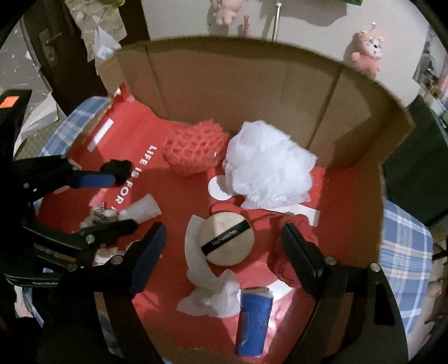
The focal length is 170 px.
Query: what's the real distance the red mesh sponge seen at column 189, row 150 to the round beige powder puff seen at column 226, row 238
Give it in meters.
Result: 0.093 m.
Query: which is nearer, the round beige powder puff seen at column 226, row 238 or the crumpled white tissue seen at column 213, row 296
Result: The crumpled white tissue.
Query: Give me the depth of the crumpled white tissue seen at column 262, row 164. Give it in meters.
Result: 0.144 m.
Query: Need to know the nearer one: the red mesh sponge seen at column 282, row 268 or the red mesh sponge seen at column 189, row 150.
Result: The red mesh sponge seen at column 282, row 268.
